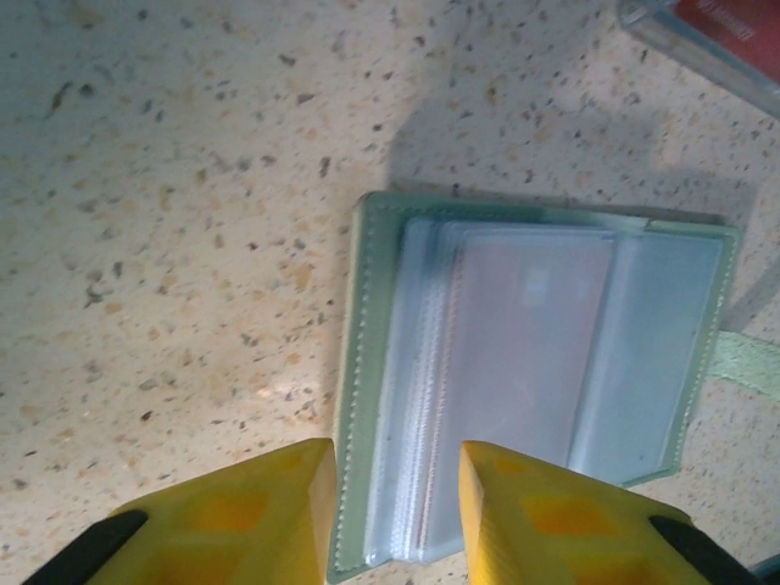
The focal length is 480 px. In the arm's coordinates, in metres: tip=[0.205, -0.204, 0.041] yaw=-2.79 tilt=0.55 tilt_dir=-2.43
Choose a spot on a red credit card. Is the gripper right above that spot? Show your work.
Red credit card: at (744, 24)
Where the gripper would land: (337, 399)
Error right in the picture ≈ 0.131 m
Error up in the picture ≈ 0.095 m
Picture right, in the arm's axes = (cos(yaw), sin(yaw)) = (cos(-2.79), sin(-2.79)) = (-0.939, -0.344)
Picture up, in the arm's axes = (-sin(yaw), cos(yaw)) = (0.344, -0.939)
Move = error right * picture right + error up * picture up = 0.131 * (-0.939, -0.344) + 0.095 * (0.344, -0.939) = (-0.090, -0.134) m
Goal = tip + move = (0.205, -0.204) + (-0.090, -0.134) = (0.115, -0.338) m
Distance to move = sqrt((-0.090)^2 + (-0.134)^2) = 0.161 m
Lined up (within 0.02 m)? 0.161 >= 0.02, so no
